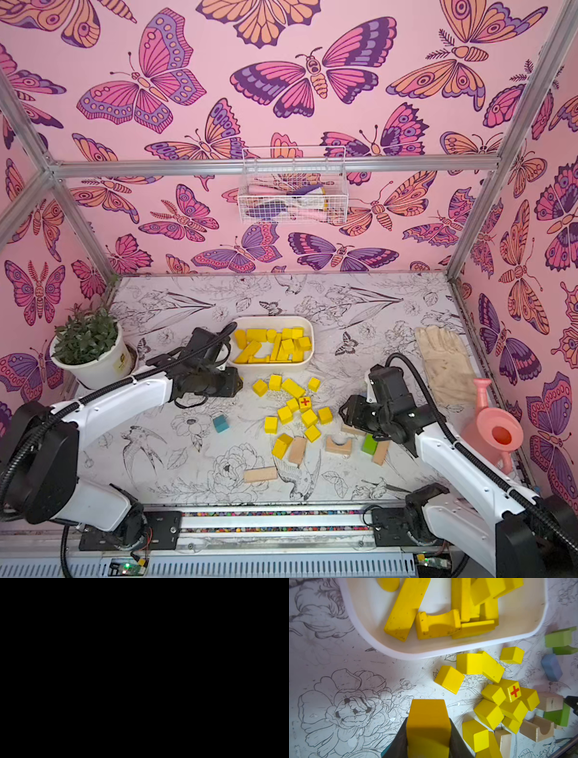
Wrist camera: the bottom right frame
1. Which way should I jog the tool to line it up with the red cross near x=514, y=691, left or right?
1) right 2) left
1)
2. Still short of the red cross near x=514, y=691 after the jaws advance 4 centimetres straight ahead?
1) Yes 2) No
1)
